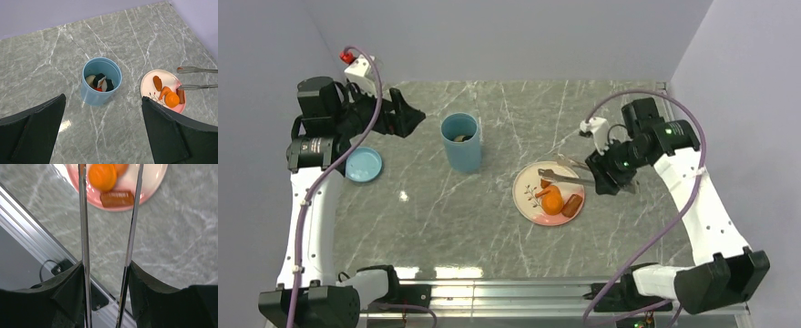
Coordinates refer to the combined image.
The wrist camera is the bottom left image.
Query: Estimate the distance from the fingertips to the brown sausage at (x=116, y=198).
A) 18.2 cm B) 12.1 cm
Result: A
